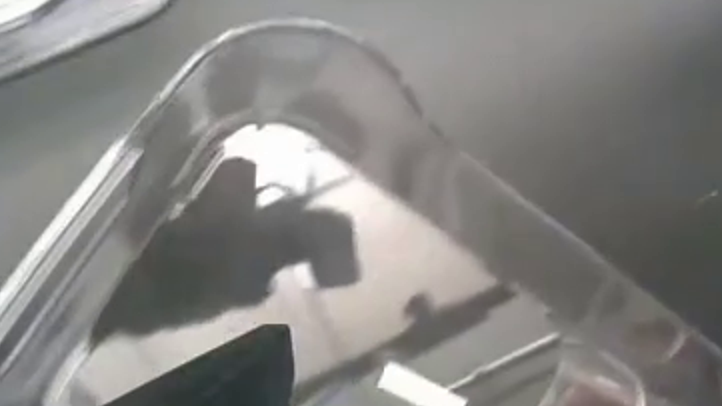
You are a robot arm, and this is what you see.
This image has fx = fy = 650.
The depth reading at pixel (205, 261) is 256 mm.
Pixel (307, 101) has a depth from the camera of 260 mm.
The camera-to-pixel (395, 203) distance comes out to 270 mm.
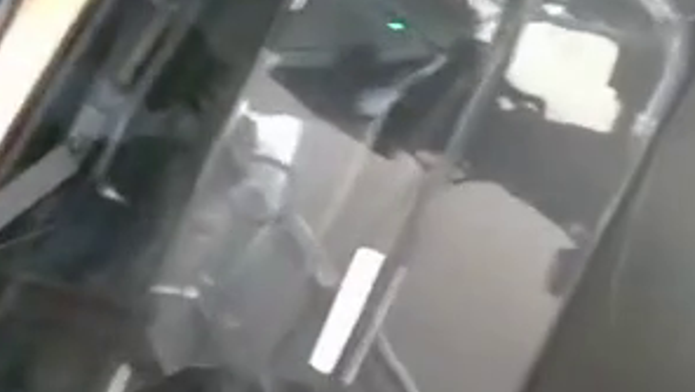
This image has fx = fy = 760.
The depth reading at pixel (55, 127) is 322 mm.
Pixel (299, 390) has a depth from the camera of 234 mm.
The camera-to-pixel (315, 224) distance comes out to 248 mm.
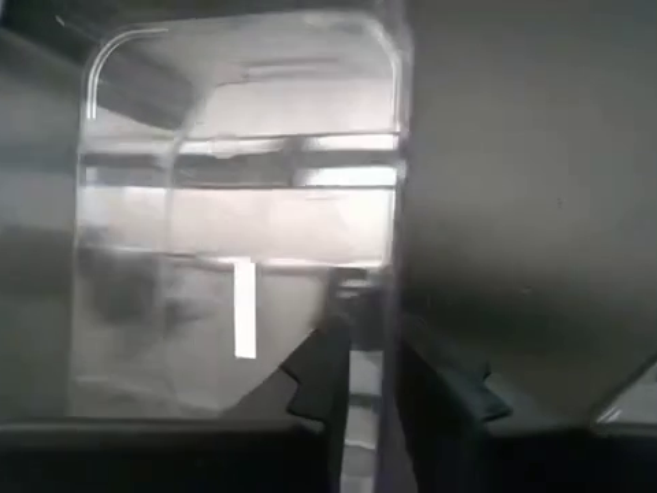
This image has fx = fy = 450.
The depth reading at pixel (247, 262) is 191 mm.
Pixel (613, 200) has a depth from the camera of 164 mm.
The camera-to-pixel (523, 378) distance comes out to 171 mm.
